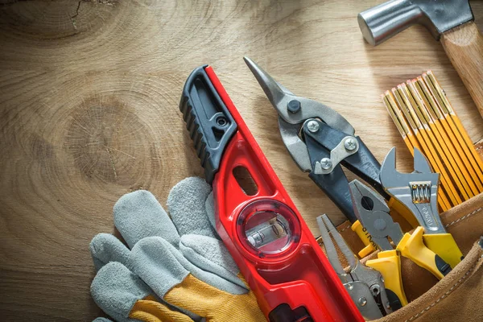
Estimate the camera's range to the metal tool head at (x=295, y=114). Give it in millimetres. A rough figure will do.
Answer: 746
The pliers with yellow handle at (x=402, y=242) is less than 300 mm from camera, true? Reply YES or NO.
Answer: NO
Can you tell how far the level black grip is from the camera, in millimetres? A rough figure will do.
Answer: 729
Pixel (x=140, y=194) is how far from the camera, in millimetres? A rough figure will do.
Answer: 735
